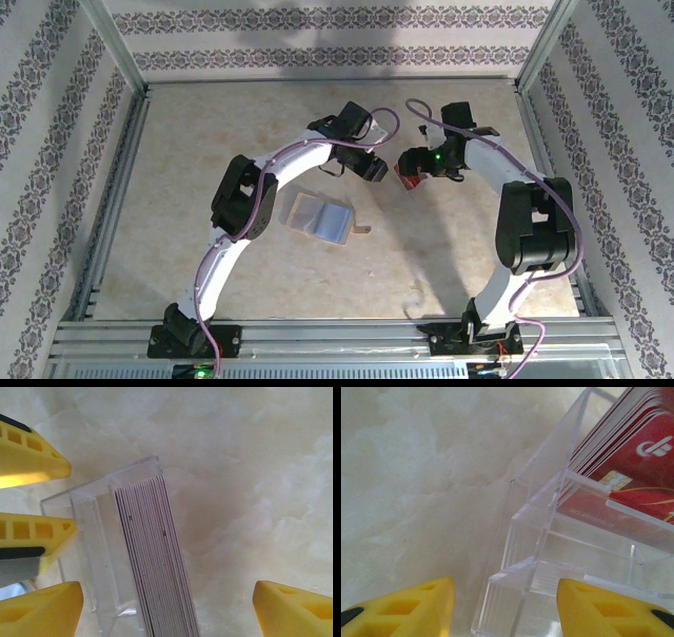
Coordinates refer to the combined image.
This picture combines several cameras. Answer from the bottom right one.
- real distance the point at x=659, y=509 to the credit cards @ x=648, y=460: 0.032m
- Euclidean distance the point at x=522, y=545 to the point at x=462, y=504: 0.045m
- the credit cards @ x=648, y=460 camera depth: 0.070m
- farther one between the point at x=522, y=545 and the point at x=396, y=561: the point at x=522, y=545
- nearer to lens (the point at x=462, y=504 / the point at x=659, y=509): the point at x=659, y=509
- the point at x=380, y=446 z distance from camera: 0.109m
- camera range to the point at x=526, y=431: 0.137m
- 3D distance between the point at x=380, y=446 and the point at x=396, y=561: 0.062m
